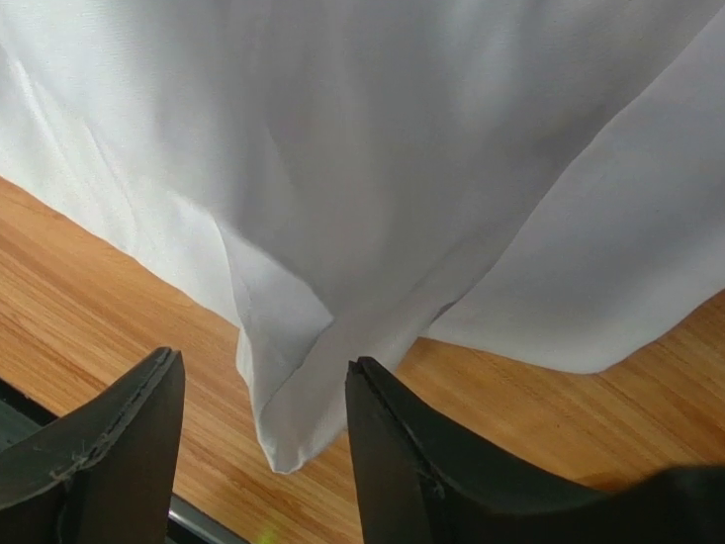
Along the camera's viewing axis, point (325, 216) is 16 centimeters out.
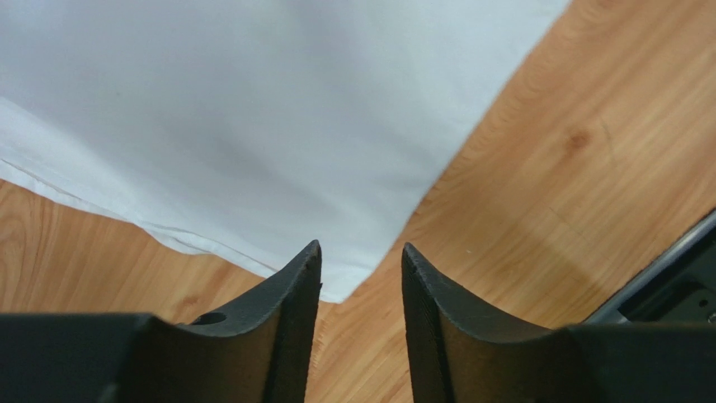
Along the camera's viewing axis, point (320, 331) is 27 centimeters out.
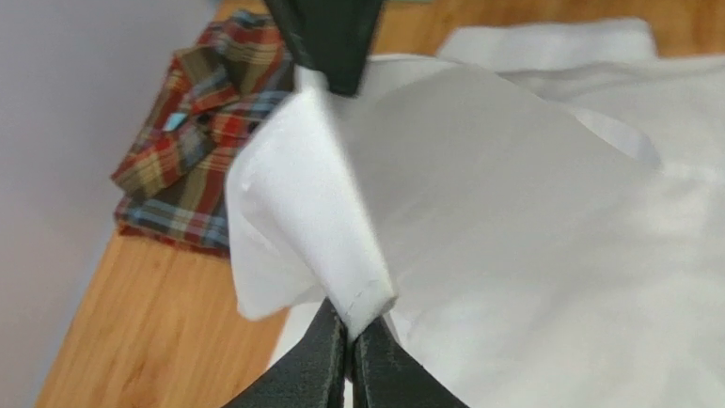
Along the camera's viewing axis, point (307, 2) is 15 centimeters out.
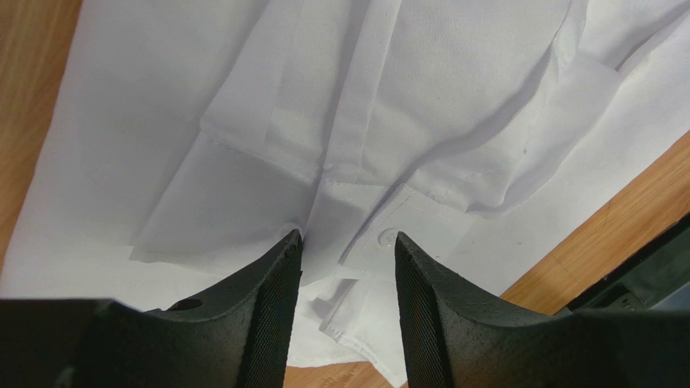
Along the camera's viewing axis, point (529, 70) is 15 centimeters out.
